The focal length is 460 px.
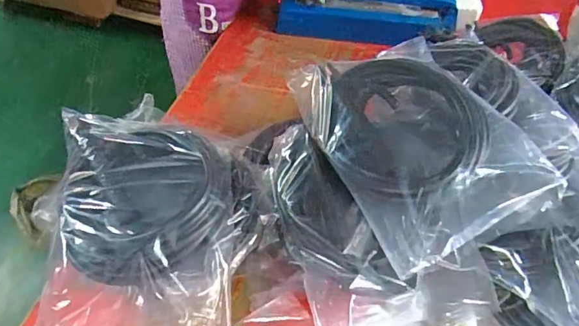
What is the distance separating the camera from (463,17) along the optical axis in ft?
3.352

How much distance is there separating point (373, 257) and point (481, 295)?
0.142 m

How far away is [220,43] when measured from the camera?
3.402 ft

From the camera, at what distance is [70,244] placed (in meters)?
0.575

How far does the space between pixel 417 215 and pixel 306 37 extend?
0.588m

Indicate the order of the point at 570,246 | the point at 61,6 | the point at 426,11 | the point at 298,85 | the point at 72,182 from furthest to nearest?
the point at 61,6 > the point at 426,11 > the point at 298,85 > the point at 72,182 > the point at 570,246

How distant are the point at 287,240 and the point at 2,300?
1277 millimetres

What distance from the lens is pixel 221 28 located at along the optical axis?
1.012m

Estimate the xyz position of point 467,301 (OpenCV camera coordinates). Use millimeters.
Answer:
(222, 172, 584)

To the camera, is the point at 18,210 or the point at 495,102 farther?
the point at 18,210

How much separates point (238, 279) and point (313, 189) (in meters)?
0.176

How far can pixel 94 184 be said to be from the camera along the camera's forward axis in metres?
0.616

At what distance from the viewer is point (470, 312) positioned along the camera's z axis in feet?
1.909

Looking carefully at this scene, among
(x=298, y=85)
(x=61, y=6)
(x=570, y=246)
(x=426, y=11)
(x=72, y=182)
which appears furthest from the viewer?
(x=61, y=6)

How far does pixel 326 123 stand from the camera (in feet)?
2.195

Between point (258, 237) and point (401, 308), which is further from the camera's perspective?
point (258, 237)

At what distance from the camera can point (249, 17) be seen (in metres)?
1.050

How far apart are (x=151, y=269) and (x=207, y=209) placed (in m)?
0.097

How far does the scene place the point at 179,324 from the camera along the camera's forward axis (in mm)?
621

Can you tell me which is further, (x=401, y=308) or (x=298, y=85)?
(x=298, y=85)

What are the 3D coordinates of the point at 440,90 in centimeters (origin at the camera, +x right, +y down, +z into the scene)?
(23.0, -11.1, 69.9)

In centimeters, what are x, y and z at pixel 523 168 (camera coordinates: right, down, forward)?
(29.8, 0.6, 58.8)

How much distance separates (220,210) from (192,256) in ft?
0.219
